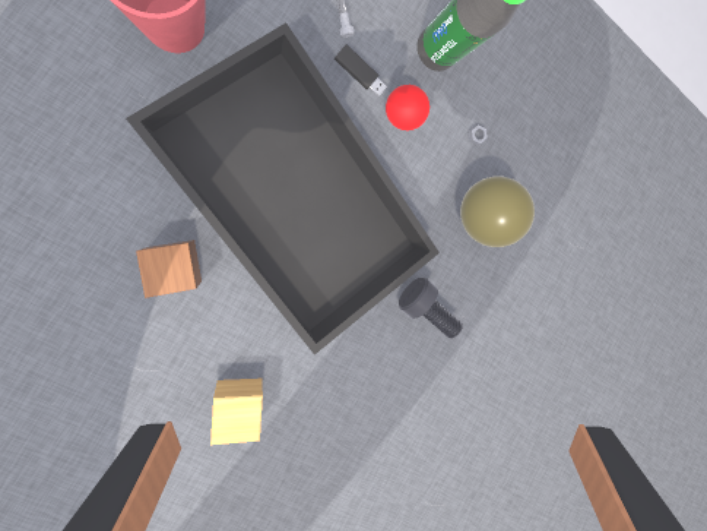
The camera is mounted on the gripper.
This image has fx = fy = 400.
1. In this photo, does the ball at column 497, row 211 lie less than 0.21 m from the point the shot was taken from?
no
2. If I'm looking through this camera, how far away is the block at column 168, row 268 (meters)?
about 0.310 m
3. How far is the spot at pixel column 617, row 5 to the block at column 168, row 268 (meters)?
about 1.895 m
4. Q: distance between the ball at column 497, row 211 and the spot at pixel column 119, row 226 (meters)?
about 0.311 m
